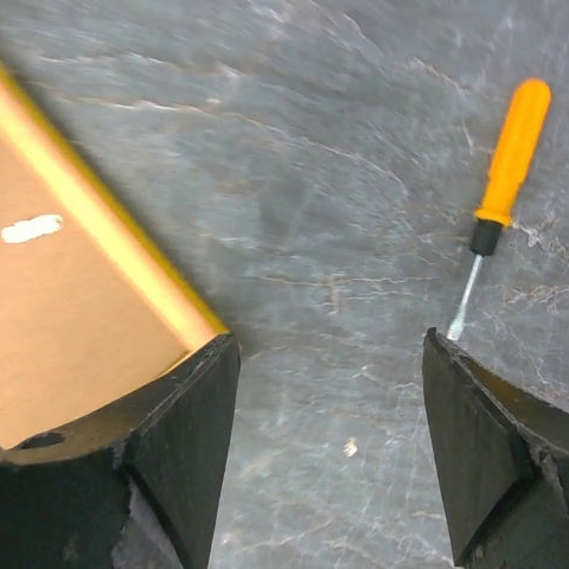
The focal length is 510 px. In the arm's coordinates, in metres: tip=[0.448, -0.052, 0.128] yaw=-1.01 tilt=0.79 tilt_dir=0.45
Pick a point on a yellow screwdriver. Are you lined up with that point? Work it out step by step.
Yellow screwdriver: pixel (531, 97)
Where the gripper would land if lowered vertically: (306, 295)
Offset right in the image ≈ 0.112 m
Offset up in the image ≈ 0.099 m
Image right, in the arm's axes = (cos(yaw), sin(yaw)) = (cos(-1.01), sin(-1.01)) = (0.532, -0.847)
Image up, in the arm's axes = (-sin(yaw), cos(yaw)) = (0.847, 0.532)
Move = offset right × image right + offset up × image up = 0.112 × (0.532, -0.847) + 0.099 × (0.847, 0.532) = (0.143, -0.042) m
Goal = tip + move = (0.448, -0.052) + (0.143, -0.042) = (0.591, -0.094) m
Distance to move = √(0.143² + (-0.042)²) = 0.149 m
Lined up (within 0.02 m)? 0.149 ≥ 0.02, so no
